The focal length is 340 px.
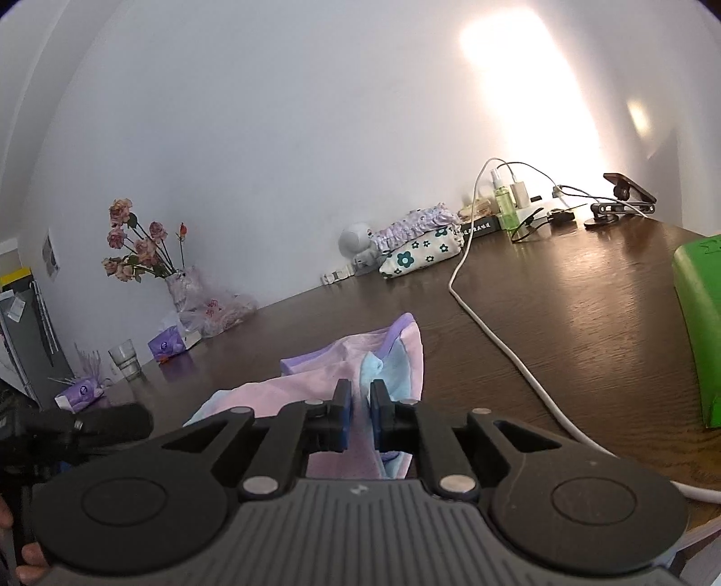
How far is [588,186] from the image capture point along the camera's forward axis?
653 millimetres

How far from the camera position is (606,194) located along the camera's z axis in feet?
2.094

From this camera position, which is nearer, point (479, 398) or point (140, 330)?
point (479, 398)

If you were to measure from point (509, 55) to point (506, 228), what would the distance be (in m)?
0.459

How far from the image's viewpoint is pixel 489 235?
66.6cm

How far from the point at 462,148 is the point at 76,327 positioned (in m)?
2.595

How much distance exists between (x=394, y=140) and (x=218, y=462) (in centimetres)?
86.1

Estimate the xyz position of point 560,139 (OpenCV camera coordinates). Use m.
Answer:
(0.479, -0.405, 0.640)

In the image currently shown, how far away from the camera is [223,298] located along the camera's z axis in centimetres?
108.1

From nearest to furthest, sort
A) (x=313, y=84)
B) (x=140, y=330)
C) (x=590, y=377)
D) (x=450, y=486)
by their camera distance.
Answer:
(x=450, y=486), (x=590, y=377), (x=313, y=84), (x=140, y=330)

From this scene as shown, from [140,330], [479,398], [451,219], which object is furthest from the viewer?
[140,330]

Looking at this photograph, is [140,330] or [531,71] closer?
[531,71]

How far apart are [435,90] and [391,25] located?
0.757 ft

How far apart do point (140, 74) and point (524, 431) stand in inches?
62.94

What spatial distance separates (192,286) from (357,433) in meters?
1.146

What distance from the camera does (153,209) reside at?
3.632ft

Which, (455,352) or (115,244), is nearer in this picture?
(455,352)

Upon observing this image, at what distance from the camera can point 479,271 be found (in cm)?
44.7

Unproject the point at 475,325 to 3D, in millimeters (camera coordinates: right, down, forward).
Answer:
(100, 16, 286)

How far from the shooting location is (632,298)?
0.200m

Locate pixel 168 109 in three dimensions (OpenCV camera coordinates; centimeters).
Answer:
(-71.1, -72.3, 92.8)

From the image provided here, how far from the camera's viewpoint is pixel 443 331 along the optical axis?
30.1 cm

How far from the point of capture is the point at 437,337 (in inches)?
11.76
